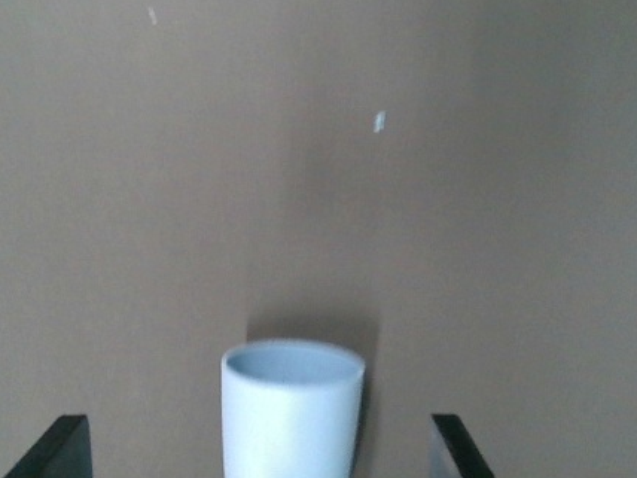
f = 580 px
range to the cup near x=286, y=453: 29 cm
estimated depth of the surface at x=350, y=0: 36 cm
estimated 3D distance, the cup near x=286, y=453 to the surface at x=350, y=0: 27 cm
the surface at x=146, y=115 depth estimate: 35 cm
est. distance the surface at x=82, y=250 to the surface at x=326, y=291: 15 cm
